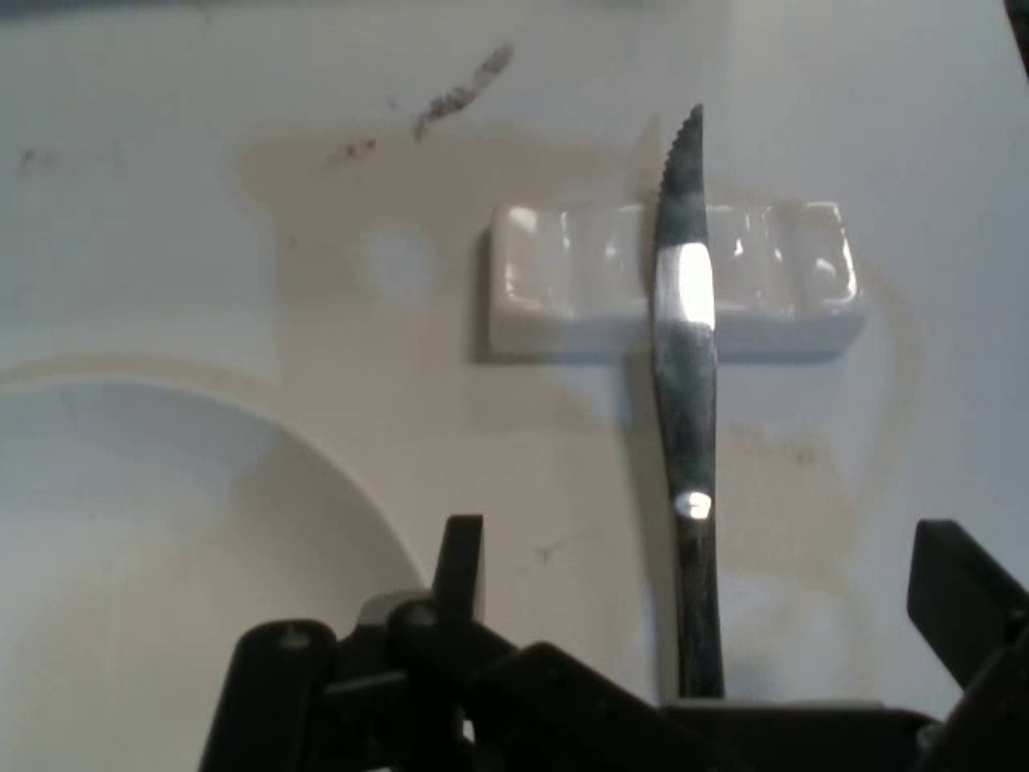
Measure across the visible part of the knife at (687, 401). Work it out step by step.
True size ≈ 1.6 cm
Endpoints: (657, 402), (715, 401)
Size in pixels = sqrt((715 - 657)^2 + (402 - 401)^2) = 58 px
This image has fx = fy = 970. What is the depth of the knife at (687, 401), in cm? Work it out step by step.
Depth = focal length * true size / size in pixels = 970 * 1.6 / 58 = 26.8 cm
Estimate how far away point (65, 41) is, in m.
0.313
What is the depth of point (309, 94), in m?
0.308
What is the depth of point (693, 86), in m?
0.316
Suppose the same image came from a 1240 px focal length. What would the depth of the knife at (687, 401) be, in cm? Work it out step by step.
Depth = focal length * true size / size in pixels = 1240 * 1.6 / 58 = 34.2 cm
